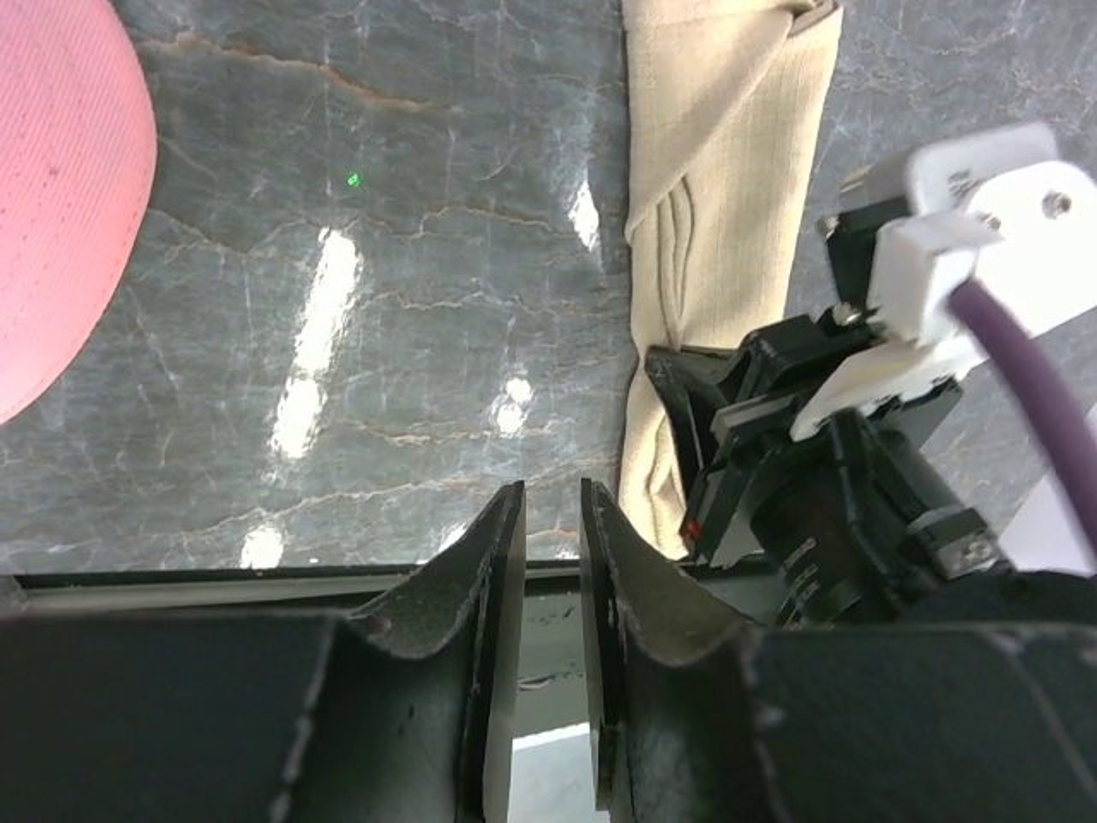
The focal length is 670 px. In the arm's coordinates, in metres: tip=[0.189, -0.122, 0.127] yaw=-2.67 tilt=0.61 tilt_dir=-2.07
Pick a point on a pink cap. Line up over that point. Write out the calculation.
Pink cap: pixel (77, 129)
Spot straight below the gripper: (382, 314)
Offset right in the image ≈ -0.071 m
Offset up in the image ≈ 0.071 m
Image right, in the arm's axes = (cos(yaw), sin(yaw)) = (cos(-2.67), sin(-2.67)) = (-0.891, -0.454)
Image up, in the arm's axes = (-sin(yaw), cos(yaw)) = (0.454, -0.891)
Move = offset right · image right + offset up · image up = -0.071 · (-0.891, -0.454) + 0.071 · (0.454, -0.891) = (0.095, -0.031) m
Target = tip + move = (0.189, -0.122) + (0.095, -0.031) = (0.284, -0.153) m
Length of the move = √(0.095² + (-0.031)²) = 0.100 m
Lined up already (within 0.02 m)? 0.100 ≥ 0.02, so no
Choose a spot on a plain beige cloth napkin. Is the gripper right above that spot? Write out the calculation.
Plain beige cloth napkin: pixel (729, 76)
Spot straight below the gripper: (382, 314)
Offset right in the image ≈ 0.138 m
Offset up in the image ≈ 0.071 m
Image right, in the arm's axes = (cos(yaw), sin(yaw)) = (cos(-2.67), sin(-2.67)) = (-0.891, -0.454)
Image up, in the arm's axes = (-sin(yaw), cos(yaw)) = (0.454, -0.891)
Move = offset right · image right + offset up · image up = 0.138 · (-0.891, -0.454) + 0.071 · (0.454, -0.891) = (-0.091, -0.126) m
Target = tip + move = (0.189, -0.122) + (-0.091, -0.126) = (0.098, -0.248) m
Length of the move = √((-0.091)² + (-0.126)²) = 0.155 m
Lined up (within 0.02 m)? 0.155 ≥ 0.02, so no
